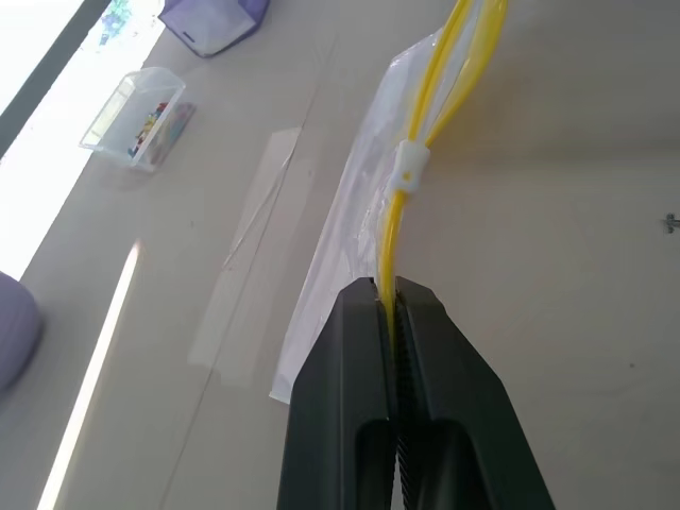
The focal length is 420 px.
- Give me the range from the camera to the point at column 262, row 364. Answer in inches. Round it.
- That's 9in.
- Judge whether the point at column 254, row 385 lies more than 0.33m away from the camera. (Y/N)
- N
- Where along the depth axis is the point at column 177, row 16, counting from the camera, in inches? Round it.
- About 17in from the camera.
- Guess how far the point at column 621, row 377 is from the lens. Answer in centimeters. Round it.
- About 13cm from the camera.
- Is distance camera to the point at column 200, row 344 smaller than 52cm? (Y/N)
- Y
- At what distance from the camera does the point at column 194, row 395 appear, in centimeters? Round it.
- Around 24cm.
